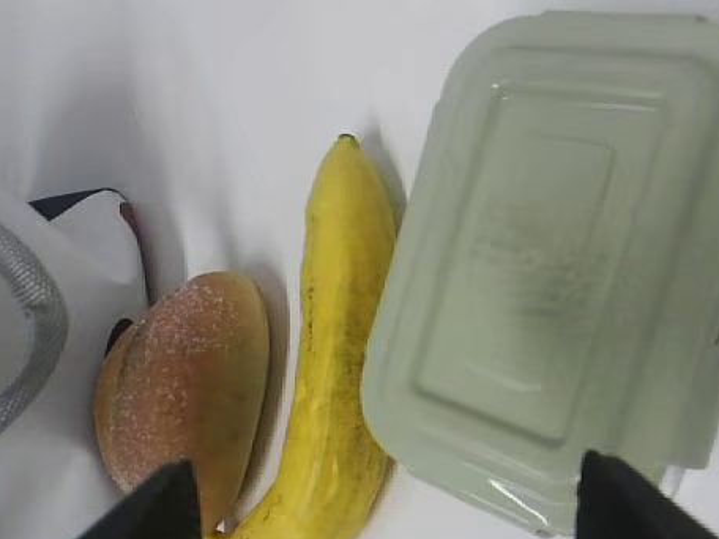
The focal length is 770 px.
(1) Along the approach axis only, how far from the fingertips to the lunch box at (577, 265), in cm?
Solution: About 10.4 centimeters, forward only.
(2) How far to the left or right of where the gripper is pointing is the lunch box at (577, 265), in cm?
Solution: Best guess: 5.5 centimeters right.
